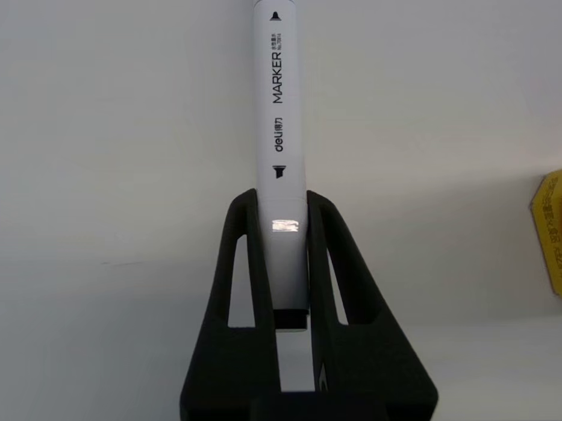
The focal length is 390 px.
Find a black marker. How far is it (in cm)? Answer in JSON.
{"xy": [278, 108], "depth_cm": 12.4}
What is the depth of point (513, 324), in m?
0.165
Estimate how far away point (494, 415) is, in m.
0.160
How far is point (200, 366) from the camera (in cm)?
7.3
